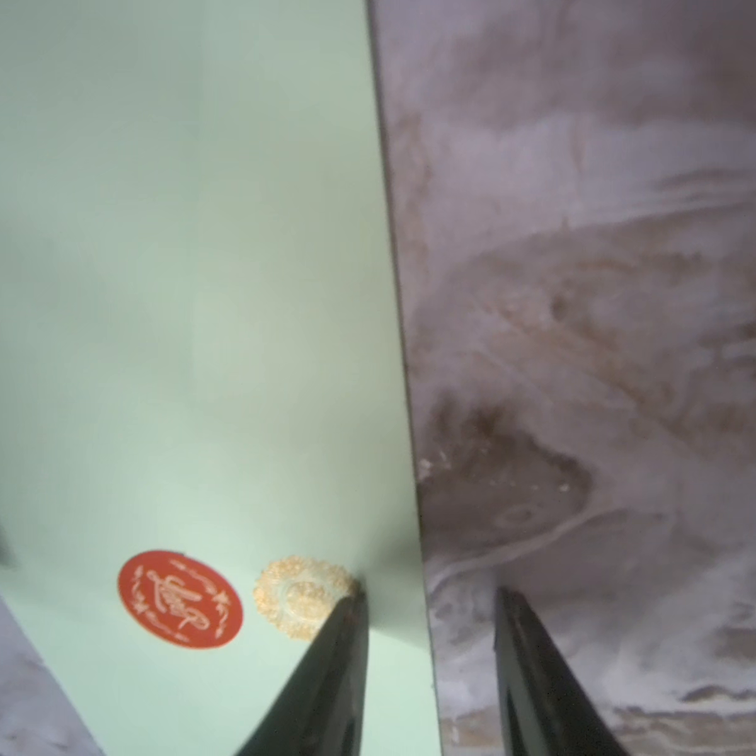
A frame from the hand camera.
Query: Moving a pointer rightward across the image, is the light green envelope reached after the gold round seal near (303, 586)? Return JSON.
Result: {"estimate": "no"}
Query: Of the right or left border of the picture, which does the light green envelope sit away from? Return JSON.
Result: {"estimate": "right"}
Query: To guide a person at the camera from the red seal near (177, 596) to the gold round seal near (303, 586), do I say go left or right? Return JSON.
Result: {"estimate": "right"}
